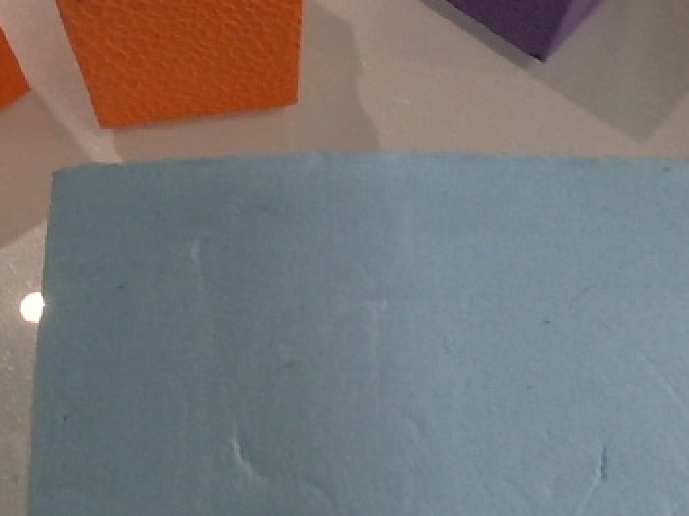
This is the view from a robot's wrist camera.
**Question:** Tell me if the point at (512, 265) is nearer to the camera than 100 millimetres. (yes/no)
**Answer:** yes

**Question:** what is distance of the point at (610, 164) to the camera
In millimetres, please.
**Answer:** 71 millimetres

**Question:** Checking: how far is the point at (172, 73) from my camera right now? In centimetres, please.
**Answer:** 20.8 centimetres

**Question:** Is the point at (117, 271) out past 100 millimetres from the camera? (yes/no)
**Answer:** no

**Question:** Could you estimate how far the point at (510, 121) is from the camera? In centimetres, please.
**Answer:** 24.1 centimetres

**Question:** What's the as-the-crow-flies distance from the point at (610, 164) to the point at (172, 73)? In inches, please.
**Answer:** 6.2 inches

